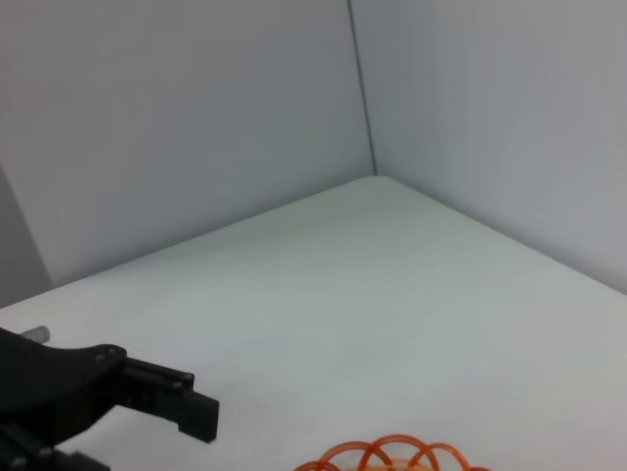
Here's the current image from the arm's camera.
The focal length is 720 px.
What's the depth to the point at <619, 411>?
About 0.437 metres.
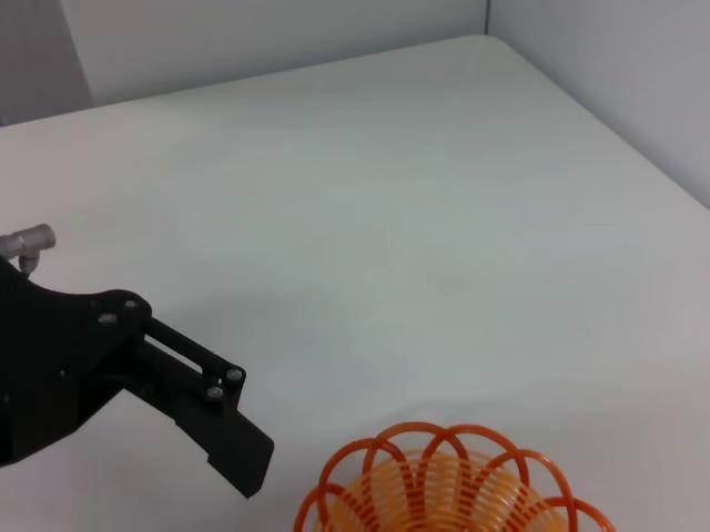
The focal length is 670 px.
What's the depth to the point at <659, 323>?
About 0.383 metres.
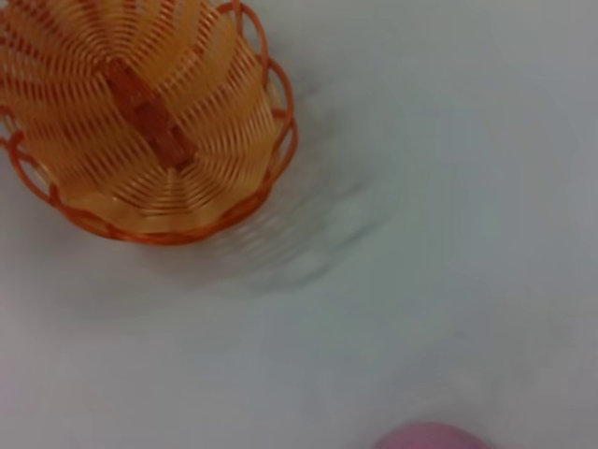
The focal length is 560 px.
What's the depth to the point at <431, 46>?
About 0.304 metres.
